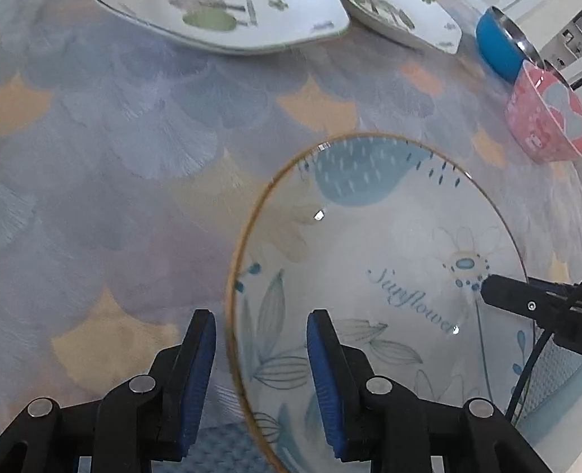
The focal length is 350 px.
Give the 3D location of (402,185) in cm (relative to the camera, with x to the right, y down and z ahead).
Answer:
(6.4, -2.8, 18.8)

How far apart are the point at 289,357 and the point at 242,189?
8.6 cm

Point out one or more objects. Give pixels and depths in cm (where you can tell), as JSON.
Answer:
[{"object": "pink bowl", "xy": [548, 117]}, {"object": "blue steel-lined bowl", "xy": [500, 43], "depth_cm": 34.1}]

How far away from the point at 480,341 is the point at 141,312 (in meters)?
0.184

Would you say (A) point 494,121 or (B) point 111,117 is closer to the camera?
(B) point 111,117

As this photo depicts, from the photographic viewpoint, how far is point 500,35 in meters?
0.334

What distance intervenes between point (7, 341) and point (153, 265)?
0.077m

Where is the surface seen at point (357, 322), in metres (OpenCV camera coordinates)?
(0.033, 0.042, 0.165)

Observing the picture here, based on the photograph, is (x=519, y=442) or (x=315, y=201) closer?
(x=519, y=442)

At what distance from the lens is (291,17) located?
0.240 m

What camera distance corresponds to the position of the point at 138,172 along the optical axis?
6.12 inches

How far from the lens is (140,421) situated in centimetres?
6.5

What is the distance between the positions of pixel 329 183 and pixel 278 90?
0.083 meters

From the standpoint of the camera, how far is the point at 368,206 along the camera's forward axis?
18.2cm

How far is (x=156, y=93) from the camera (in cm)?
17.4

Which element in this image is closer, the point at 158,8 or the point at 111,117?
the point at 111,117

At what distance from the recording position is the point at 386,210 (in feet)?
0.613

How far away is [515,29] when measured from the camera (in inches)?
14.74
